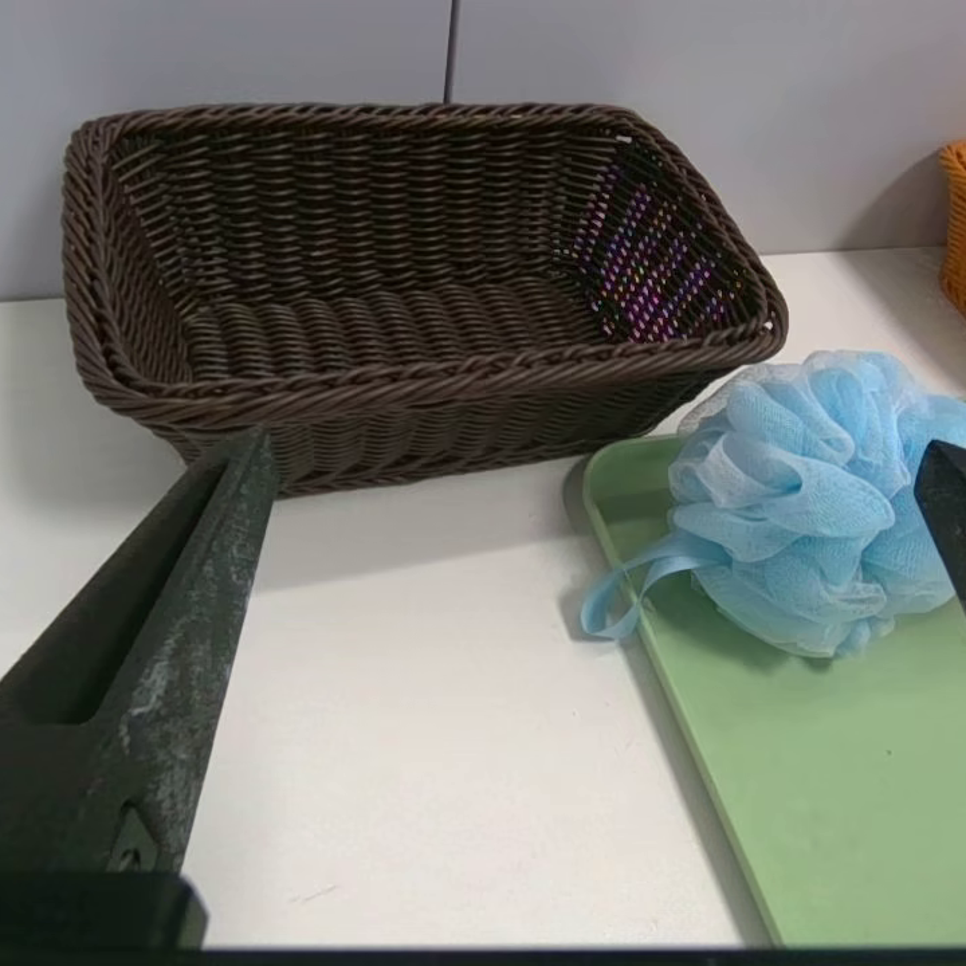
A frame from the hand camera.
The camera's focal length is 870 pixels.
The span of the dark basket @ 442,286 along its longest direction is 294mm.
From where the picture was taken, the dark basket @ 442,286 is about 500mm away.
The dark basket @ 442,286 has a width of 191mm.
